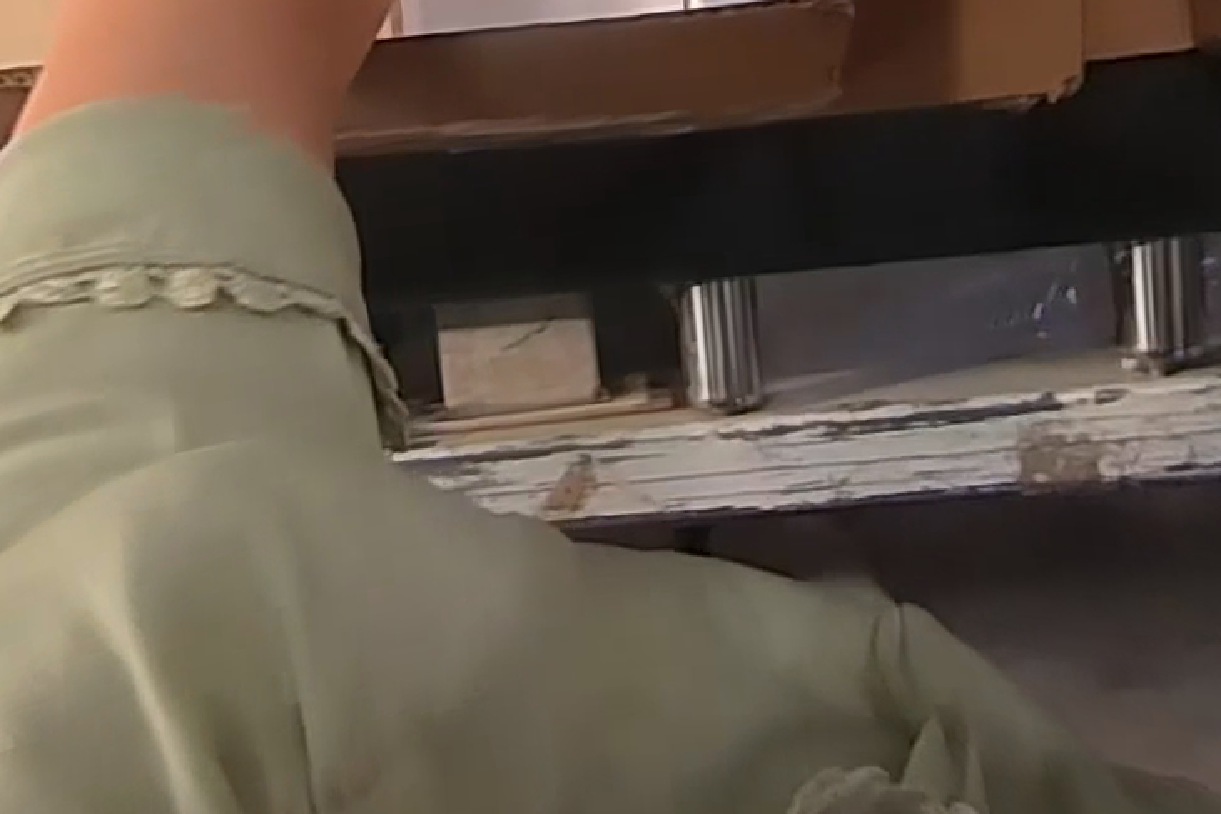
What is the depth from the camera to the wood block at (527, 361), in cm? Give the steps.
Edges: (437, 361), (597, 347)
True size parallel to the image plane: about 8.1 cm
Size in the image = sqrt((597 - 437)^2 + (361 - 347)^2) = 161 px
Focal length: about 1100 px
Depth = focal length * true size / size in the image = 1100 * 8.1 / 161 = 55.3 cm
